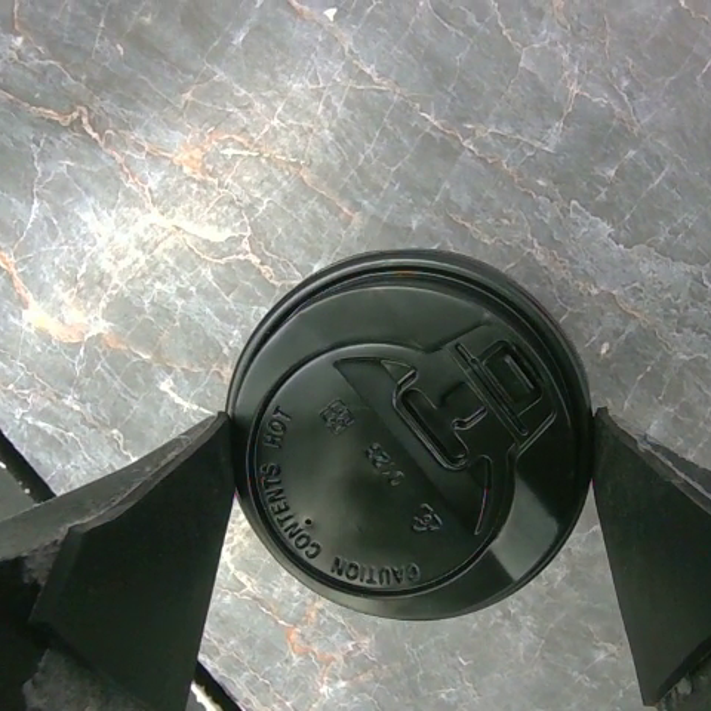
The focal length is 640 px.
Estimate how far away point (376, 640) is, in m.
0.283
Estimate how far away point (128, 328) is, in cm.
26.1
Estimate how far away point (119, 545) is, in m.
0.089
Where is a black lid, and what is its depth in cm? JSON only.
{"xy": [408, 399], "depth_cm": 14.0}
